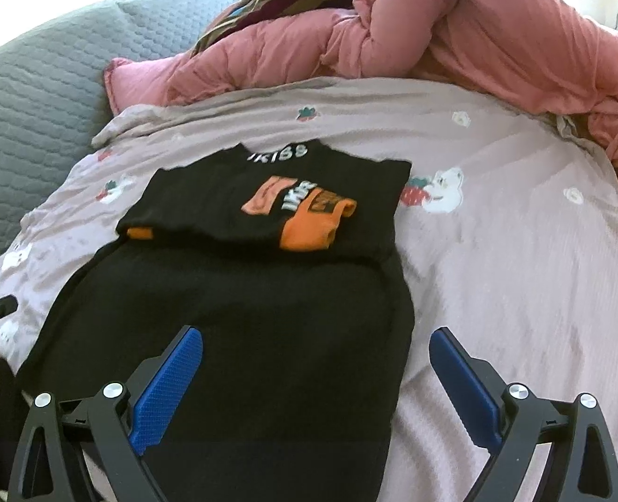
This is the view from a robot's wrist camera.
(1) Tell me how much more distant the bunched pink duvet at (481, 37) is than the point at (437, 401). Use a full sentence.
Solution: The front-to-back separation from the point at (437, 401) back to the bunched pink duvet at (481, 37) is 20.3 cm.
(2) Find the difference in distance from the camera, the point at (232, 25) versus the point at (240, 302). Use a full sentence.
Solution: The distance from the camera to the point at (232, 25) minus the distance to the point at (240, 302) comes out to 34.9 cm.
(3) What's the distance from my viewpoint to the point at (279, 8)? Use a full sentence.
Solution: The distance from the camera to the point at (279, 8) comes out to 52.7 cm.
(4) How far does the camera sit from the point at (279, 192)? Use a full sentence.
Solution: The point at (279, 192) has a depth from the camera of 32.3 cm.
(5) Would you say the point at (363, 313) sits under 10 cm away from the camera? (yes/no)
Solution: No.
